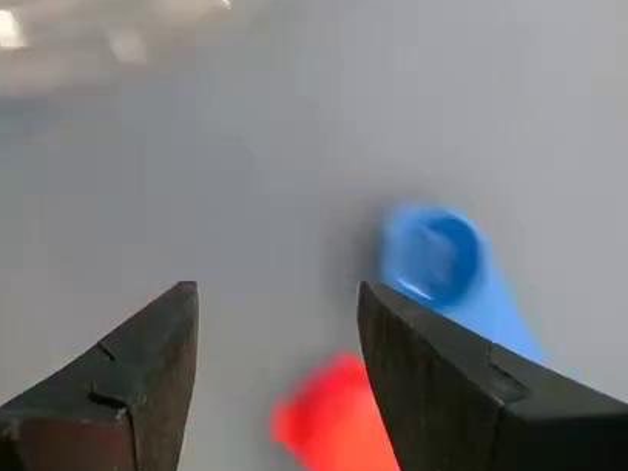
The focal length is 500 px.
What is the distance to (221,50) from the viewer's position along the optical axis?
243 millimetres

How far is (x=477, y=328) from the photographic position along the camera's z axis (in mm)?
274

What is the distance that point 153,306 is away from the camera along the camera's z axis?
0.089 meters

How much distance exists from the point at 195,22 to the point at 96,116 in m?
0.066

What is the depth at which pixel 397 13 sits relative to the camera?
26.9cm

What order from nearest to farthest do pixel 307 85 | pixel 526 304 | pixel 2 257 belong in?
1. pixel 2 257
2. pixel 307 85
3. pixel 526 304

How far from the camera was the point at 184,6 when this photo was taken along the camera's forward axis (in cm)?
23.4

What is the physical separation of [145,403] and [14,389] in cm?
21.3

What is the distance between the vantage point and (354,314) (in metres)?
0.275

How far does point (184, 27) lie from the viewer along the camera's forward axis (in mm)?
235

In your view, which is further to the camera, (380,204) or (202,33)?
(380,204)

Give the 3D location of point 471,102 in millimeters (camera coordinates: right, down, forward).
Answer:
(84, -72, 285)

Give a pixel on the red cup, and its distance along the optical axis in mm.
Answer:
(335,422), 251 mm

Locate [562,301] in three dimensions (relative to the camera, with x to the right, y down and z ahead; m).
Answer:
(0.141, 0.038, 0.311)

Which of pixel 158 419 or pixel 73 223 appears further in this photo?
pixel 73 223

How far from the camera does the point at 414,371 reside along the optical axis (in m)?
0.086

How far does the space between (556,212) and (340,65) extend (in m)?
0.150
